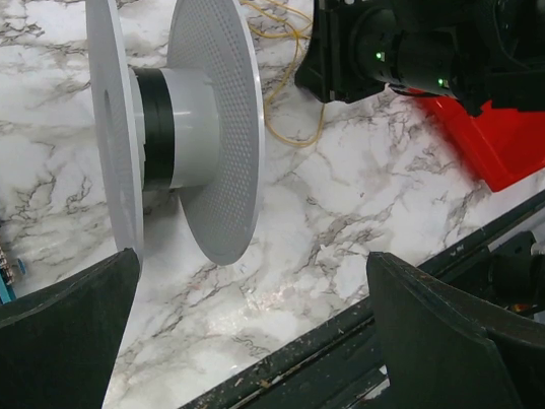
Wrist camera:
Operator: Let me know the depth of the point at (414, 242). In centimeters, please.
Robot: Depth: 48.9 cm.
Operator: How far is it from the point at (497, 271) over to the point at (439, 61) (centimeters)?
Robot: roughly 35.3 cm
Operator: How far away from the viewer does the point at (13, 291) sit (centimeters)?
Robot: It's about 30.1 cm away.
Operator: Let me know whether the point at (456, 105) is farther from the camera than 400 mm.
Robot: Yes.
